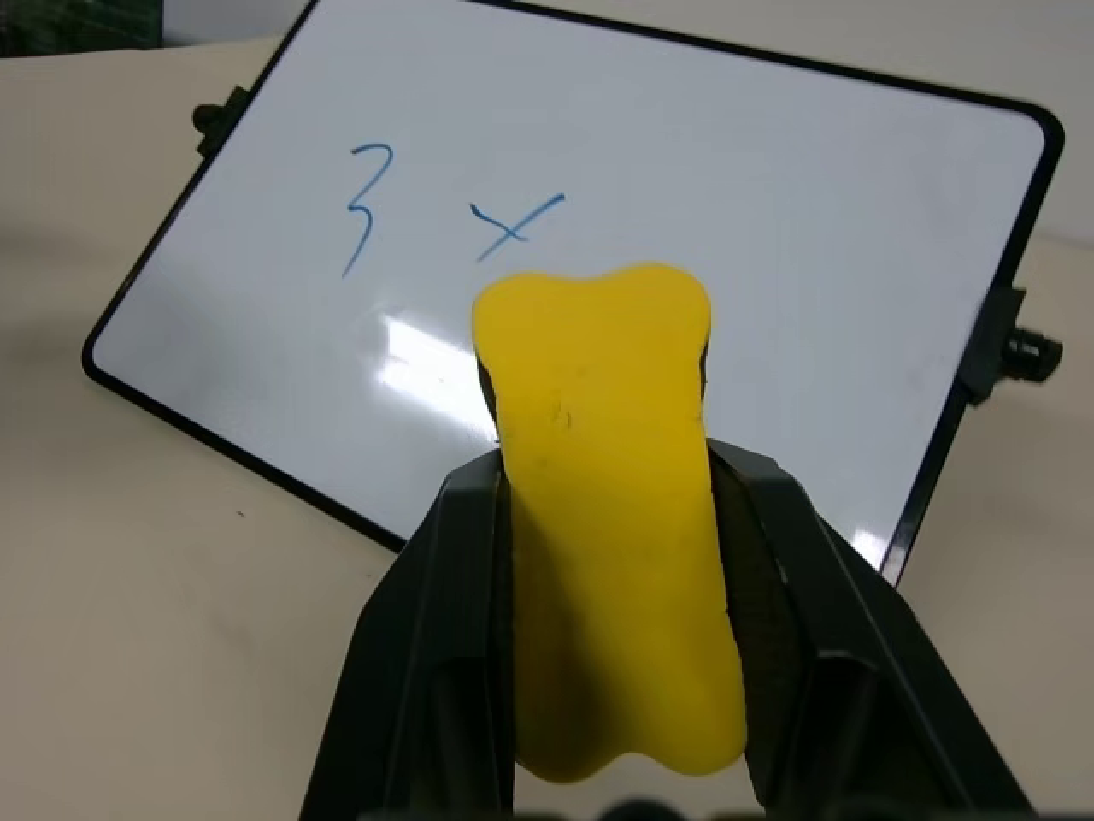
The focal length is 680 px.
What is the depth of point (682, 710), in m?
0.079
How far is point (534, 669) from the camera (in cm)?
8.2
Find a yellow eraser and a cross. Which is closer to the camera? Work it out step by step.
Yellow eraser: pixel (599, 377), depth ≈ 9.2 cm
Cross: pixel (517, 221), depth ≈ 23.0 cm
Comparison: 9.2 < 23.0
Closer: yellow eraser
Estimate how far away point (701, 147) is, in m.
0.226
